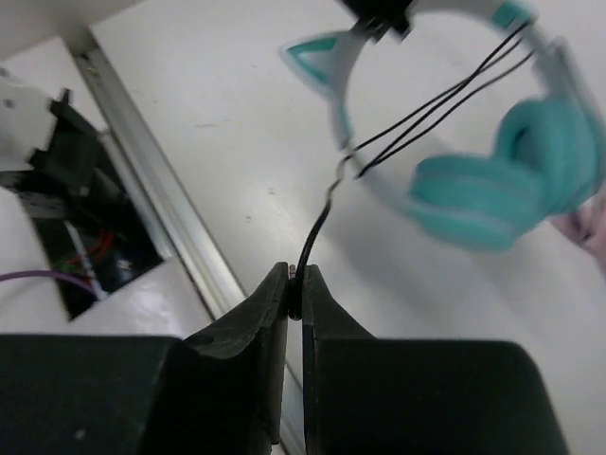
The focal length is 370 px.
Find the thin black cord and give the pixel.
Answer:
(316,223)

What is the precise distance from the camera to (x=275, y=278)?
12.2 centimetres

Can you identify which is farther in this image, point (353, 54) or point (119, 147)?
point (119, 147)

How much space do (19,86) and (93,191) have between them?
0.12 metres

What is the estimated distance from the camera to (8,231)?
1.391 ft

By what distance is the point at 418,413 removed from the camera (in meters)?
0.03

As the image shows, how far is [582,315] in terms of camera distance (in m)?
0.36

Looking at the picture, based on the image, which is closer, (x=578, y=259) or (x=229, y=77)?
(x=578, y=259)

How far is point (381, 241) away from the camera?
0.40 m

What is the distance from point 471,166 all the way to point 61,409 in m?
0.25

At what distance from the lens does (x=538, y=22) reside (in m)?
0.50

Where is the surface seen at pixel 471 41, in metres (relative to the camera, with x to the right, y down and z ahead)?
(0.215, -0.247, 0.495)

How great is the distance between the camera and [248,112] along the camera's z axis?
1.543 feet

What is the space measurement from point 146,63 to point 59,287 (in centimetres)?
31.4

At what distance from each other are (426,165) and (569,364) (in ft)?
0.83

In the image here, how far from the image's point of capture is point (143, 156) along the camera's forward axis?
0.46 meters

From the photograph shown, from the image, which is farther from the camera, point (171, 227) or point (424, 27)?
point (424, 27)

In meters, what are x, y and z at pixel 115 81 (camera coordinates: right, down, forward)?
(-0.268, -0.197, 0.504)
